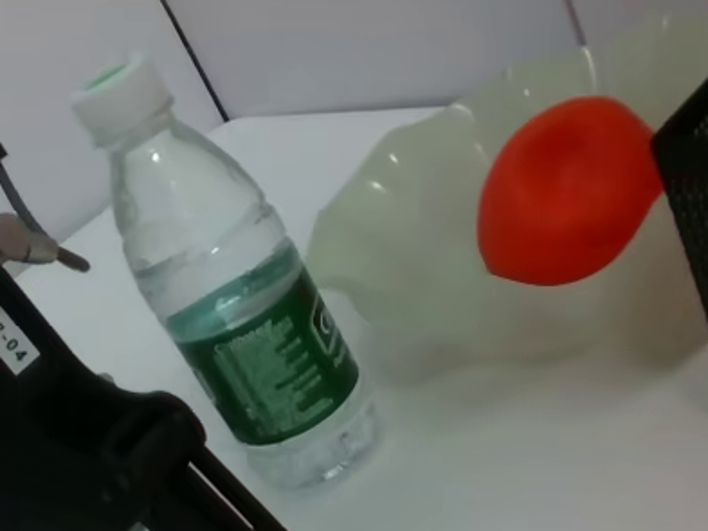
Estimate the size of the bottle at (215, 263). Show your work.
Physical size ≈ 17.8 cm
Edge pixels: (97, 78), (346, 468)
Size in the image = √((346 - 97)² + (468 - 78)²) = 463 px
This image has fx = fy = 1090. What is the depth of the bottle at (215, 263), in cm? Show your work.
Depth = focal length × physical size / size in the image = 1090 × 17.8 / 463 = 41.9 cm
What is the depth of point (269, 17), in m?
0.812
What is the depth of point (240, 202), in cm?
39.7
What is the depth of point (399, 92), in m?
0.755
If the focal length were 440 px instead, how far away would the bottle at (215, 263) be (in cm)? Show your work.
Depth = focal length × physical size / size in the image = 440 × 17.8 / 463 = 16.9 cm
